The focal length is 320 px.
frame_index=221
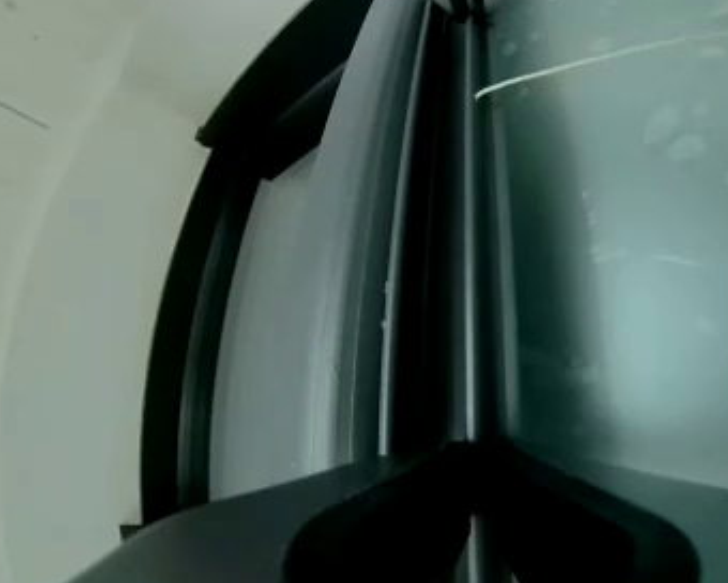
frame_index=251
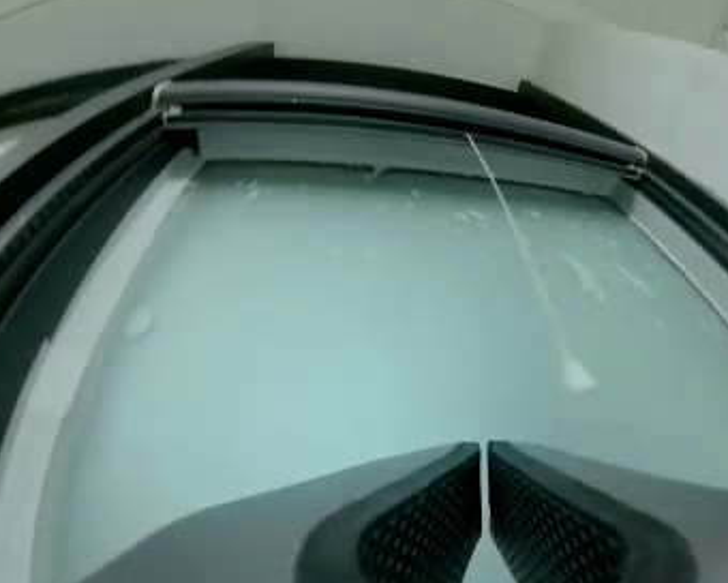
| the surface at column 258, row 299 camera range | 0.29 m. |
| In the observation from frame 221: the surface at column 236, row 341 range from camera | 0.67 m. |
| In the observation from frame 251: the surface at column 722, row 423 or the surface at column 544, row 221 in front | The surface at column 722, row 423. |
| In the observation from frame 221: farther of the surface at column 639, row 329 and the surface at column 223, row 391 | The surface at column 223, row 391. |
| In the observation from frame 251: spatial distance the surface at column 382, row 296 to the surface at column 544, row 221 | 0.29 m. |
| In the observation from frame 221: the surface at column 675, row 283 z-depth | 0.10 m. |
